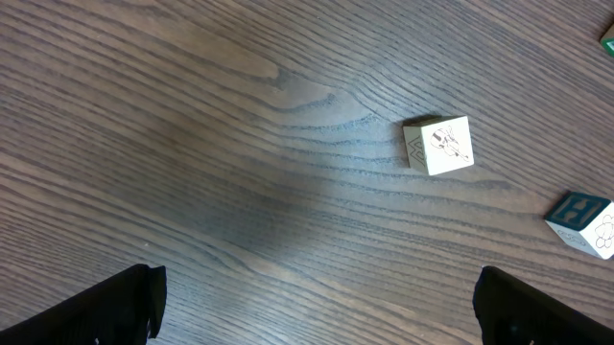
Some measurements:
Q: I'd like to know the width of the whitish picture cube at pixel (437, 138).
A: 3.9 cm
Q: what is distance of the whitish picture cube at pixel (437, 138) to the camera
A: 18.8 cm
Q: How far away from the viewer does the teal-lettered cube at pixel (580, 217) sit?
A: 21.6 cm
